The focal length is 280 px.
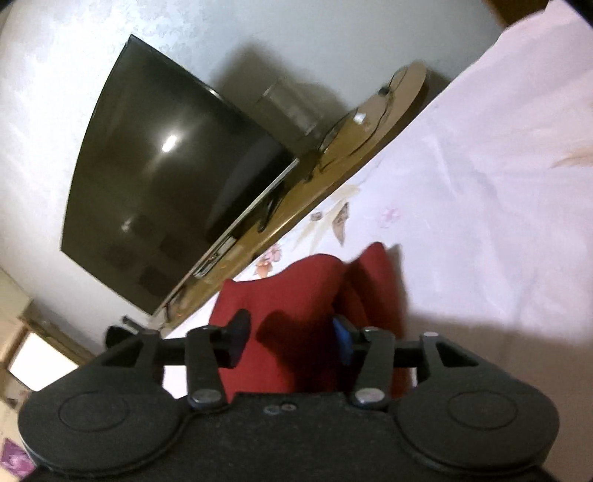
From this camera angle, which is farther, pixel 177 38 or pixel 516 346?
pixel 177 38

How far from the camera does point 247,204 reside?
92.3 centimetres

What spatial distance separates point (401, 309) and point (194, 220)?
3.031ft

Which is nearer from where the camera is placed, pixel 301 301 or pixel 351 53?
pixel 301 301

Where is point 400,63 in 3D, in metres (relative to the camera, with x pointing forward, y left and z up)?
(0.762, -0.393, 0.684)

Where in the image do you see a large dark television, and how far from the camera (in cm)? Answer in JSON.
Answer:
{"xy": [166, 192], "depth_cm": 90.2}

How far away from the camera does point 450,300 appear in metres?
0.15

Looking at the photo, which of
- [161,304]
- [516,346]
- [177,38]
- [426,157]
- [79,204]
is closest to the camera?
[516,346]

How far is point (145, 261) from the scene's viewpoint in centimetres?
113.0

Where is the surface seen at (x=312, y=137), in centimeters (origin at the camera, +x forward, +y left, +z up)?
(89.6, -7.3, 40.3)

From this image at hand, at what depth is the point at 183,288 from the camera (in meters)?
1.37

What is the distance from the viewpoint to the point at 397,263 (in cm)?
20.7

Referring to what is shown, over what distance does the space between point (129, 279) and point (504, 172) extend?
146.0 centimetres

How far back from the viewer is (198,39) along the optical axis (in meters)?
0.76

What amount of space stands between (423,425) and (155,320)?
1.86 meters

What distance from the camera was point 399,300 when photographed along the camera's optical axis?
183 mm

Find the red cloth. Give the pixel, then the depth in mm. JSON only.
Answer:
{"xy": [307, 297], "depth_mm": 149}

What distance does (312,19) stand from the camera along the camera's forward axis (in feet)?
2.28
